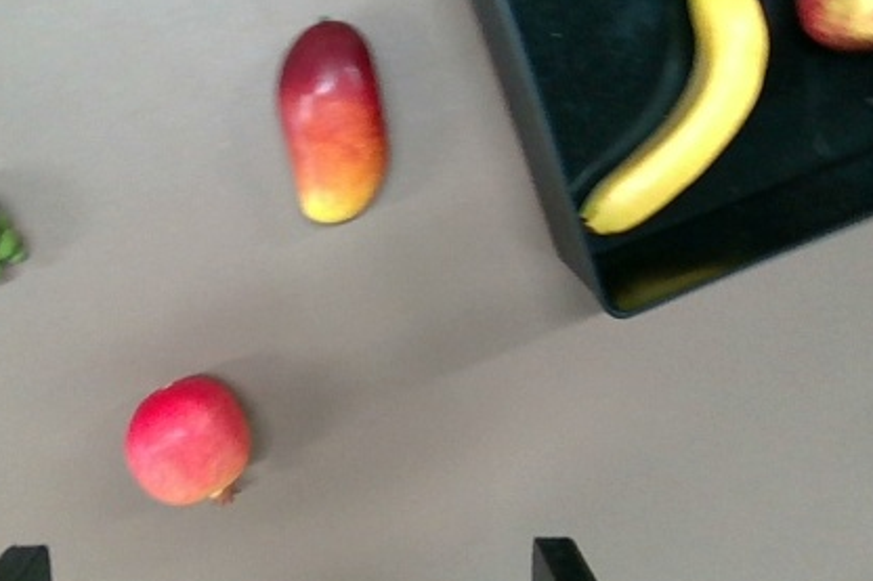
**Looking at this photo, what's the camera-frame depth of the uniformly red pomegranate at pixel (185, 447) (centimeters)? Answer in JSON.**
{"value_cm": 50.0}

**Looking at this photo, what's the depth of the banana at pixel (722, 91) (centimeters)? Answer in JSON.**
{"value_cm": 49.1}

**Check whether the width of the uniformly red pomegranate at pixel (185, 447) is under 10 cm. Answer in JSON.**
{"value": true}

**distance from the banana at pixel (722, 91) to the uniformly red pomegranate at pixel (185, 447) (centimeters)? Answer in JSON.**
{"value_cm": 39.4}

